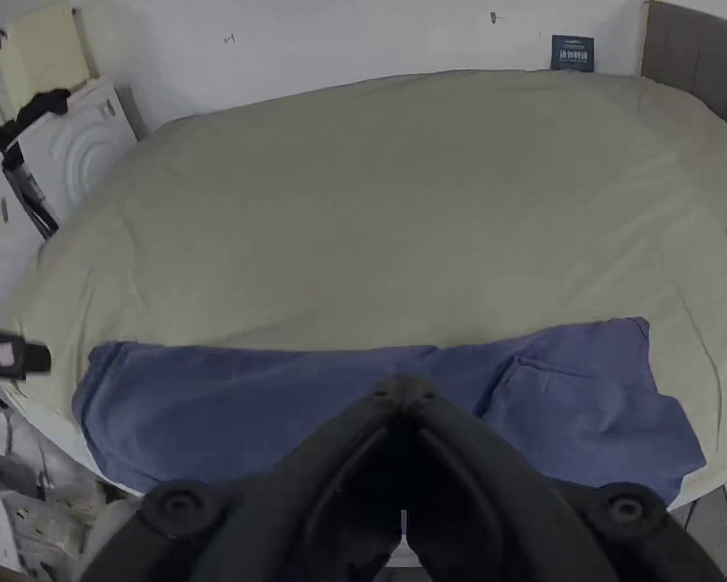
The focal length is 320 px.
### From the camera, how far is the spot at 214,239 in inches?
roughly 19.2 inches

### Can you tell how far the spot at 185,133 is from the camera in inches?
roughly 37.4 inches

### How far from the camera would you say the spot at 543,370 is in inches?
roughly 8.7 inches

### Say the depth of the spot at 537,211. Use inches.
roughly 15.1 inches

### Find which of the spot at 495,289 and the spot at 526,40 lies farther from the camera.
the spot at 526,40

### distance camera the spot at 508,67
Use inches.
roughly 34.5 inches

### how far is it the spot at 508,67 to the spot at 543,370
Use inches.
roughly 44.5 inches

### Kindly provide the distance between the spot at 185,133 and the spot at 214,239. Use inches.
roughly 29.9 inches

